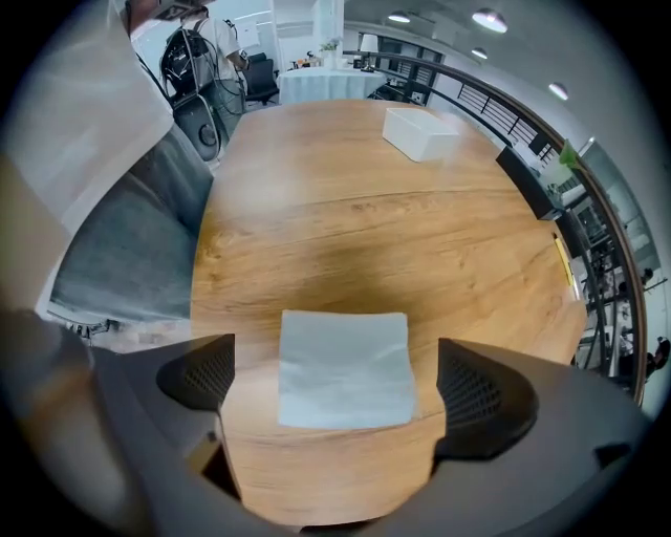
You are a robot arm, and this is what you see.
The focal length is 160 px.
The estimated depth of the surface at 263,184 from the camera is twenty-five centimetres.
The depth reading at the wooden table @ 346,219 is twenty-two centimetres.
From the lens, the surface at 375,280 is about nineteen centimetres away.
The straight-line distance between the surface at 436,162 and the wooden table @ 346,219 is twenty-seven centimetres.
